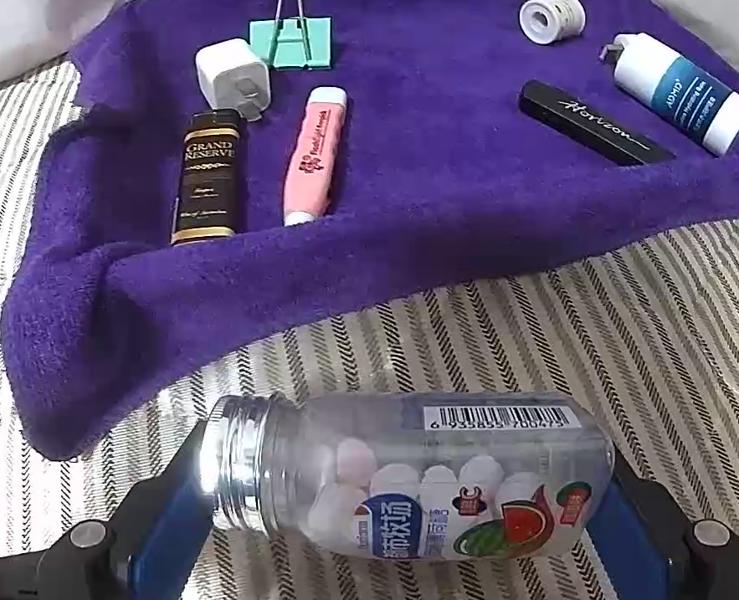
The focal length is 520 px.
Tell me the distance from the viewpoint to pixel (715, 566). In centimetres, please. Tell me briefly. About 5.9 cm.
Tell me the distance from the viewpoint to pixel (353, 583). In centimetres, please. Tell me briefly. About 12.1 cm.
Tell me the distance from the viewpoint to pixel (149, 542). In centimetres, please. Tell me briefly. About 7.3 cm.
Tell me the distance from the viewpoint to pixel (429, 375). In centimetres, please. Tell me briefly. About 15.6 cm.
